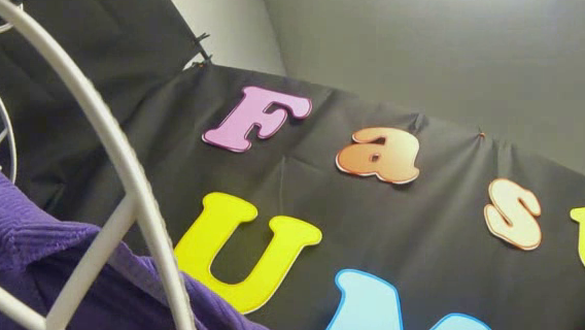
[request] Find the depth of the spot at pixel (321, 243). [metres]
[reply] It's roughly 0.703 metres from the lens.
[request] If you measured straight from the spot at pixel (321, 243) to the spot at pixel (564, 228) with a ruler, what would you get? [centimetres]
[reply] Just about 64.8 centimetres.
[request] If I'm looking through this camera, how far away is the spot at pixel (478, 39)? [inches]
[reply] Around 71.5 inches.
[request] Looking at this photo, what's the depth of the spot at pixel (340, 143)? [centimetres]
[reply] Its depth is about 94.4 centimetres.
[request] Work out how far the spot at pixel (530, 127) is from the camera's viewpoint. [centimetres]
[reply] Its depth is about 206.5 centimetres.
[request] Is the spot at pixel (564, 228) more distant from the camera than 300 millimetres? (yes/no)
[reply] yes
